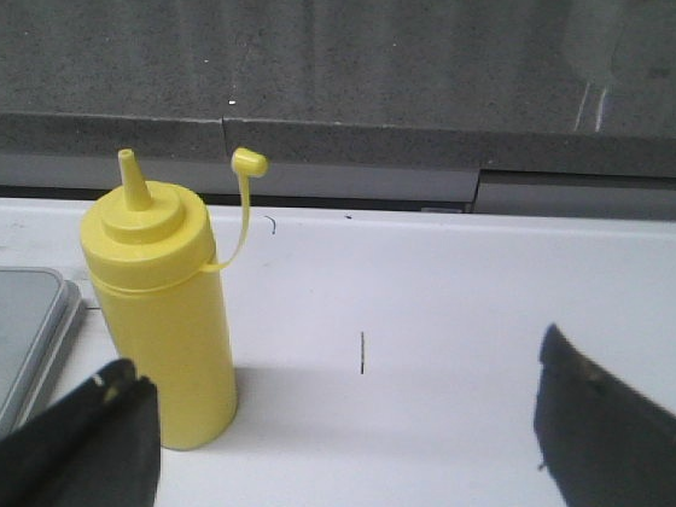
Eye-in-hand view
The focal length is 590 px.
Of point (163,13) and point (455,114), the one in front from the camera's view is point (455,114).
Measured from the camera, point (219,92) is 526 mm away.
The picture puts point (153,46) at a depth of 591 mm.
